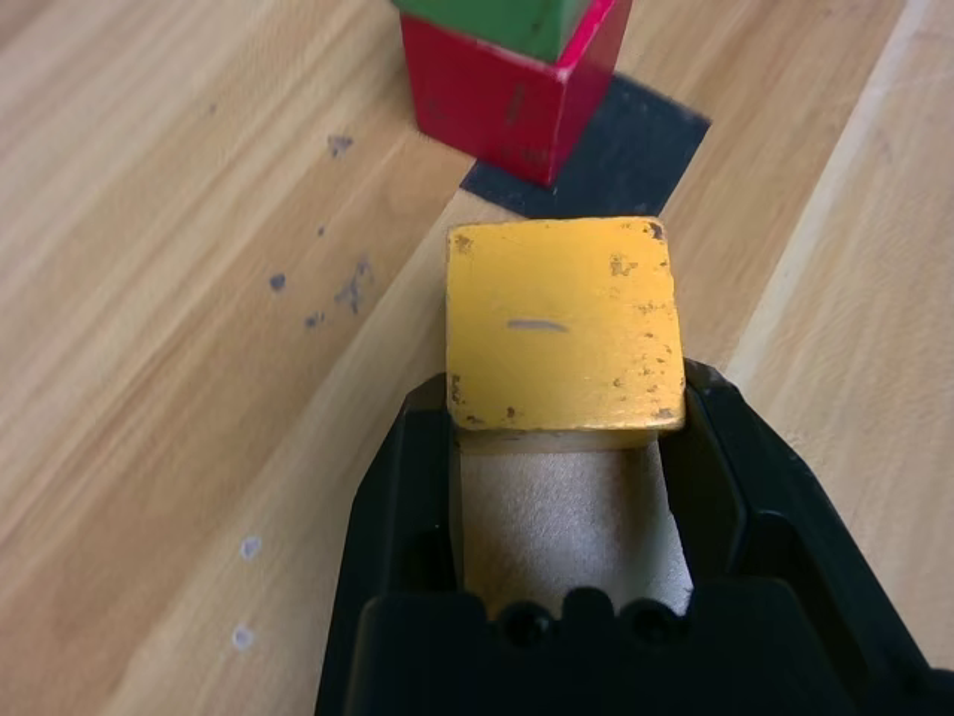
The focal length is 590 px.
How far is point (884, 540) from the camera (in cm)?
11.9
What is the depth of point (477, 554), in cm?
12.3
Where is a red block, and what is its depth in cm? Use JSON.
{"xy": [506, 91], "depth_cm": 13.1}
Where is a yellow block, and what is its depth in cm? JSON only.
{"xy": [565, 330], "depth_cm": 11.0}
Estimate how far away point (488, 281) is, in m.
0.114
